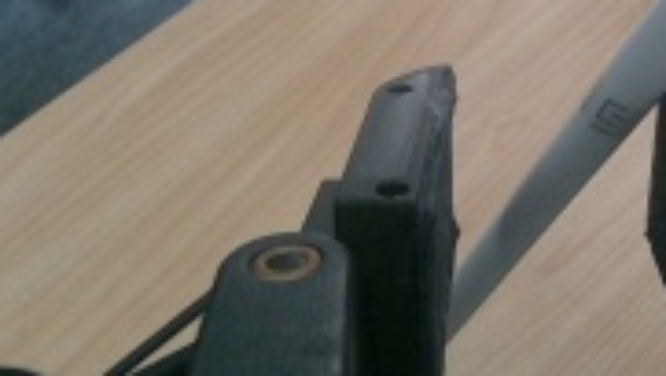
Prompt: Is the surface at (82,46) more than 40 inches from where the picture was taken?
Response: Yep.

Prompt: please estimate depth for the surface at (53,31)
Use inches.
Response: 57.9

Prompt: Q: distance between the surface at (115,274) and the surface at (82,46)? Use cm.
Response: 114.3

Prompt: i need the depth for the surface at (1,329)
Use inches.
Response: 14.5

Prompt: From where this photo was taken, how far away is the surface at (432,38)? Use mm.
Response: 387

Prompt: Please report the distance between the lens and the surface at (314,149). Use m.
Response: 0.371

